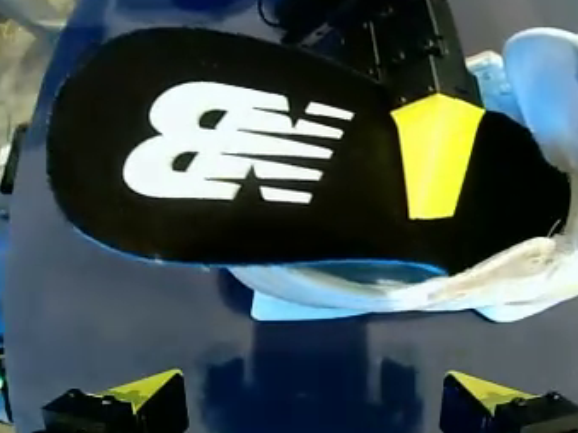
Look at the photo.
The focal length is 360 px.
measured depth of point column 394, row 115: 10.3 centimeters
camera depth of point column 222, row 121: 8.0 centimeters
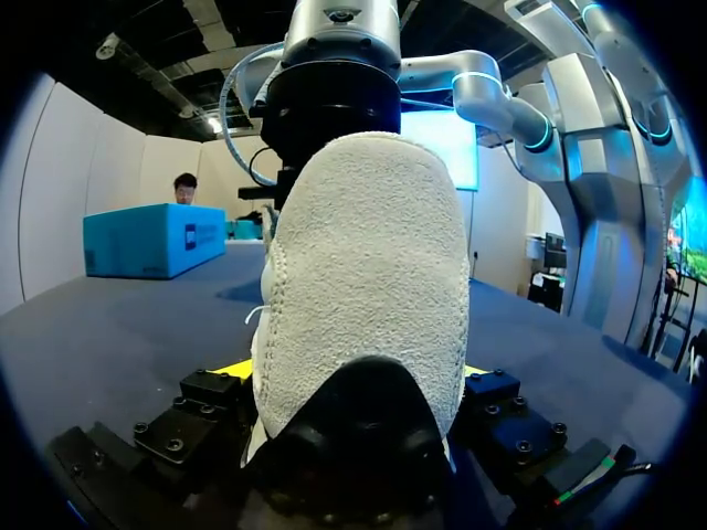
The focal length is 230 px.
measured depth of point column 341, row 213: 6.1 centimeters
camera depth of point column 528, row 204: 220.9 centimeters
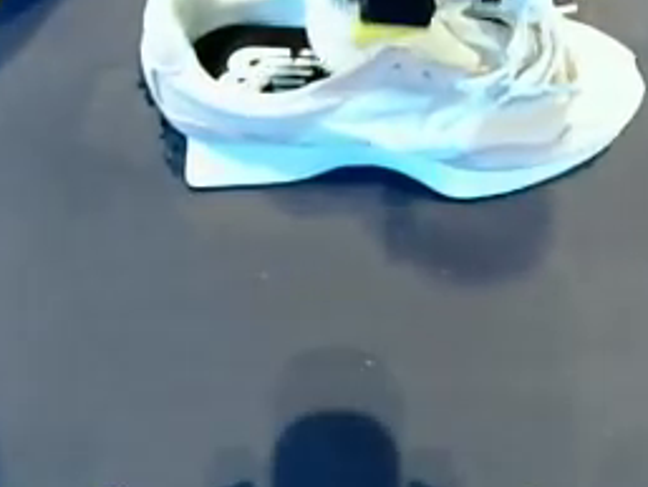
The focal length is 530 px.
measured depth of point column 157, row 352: 29.0 centimeters
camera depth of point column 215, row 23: 27.4 centimeters
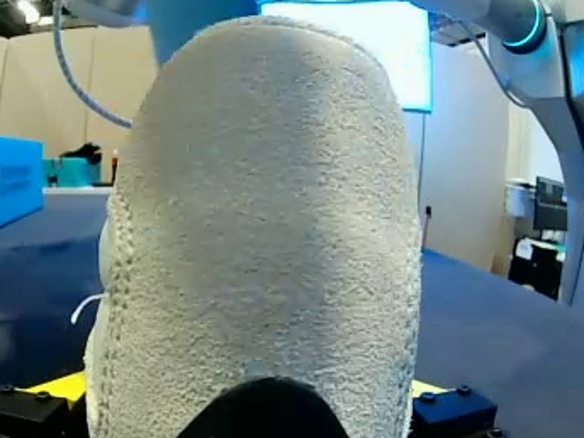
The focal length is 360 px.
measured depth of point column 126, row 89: 215.1 centimeters
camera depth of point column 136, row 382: 4.9 centimeters
